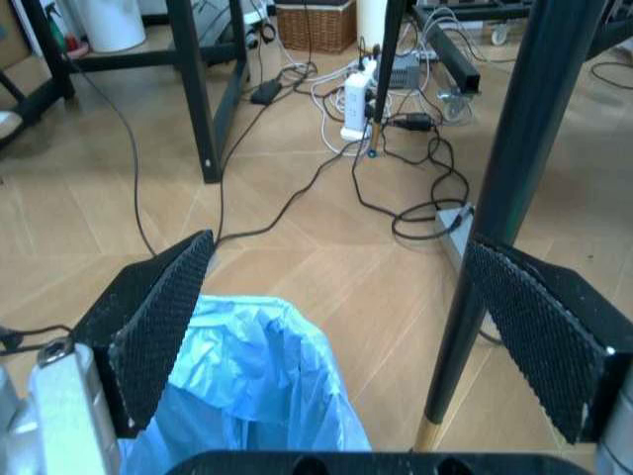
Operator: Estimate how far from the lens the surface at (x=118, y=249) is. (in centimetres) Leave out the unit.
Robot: 87.2
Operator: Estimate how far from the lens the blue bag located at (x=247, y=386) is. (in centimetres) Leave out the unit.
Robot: 41.1
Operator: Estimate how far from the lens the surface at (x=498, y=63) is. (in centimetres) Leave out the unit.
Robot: 155.7
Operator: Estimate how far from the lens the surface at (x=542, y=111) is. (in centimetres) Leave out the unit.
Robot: 26.3
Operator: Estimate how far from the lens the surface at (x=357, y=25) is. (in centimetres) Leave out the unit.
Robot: 171.7
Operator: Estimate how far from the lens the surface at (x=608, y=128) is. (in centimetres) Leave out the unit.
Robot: 113.3
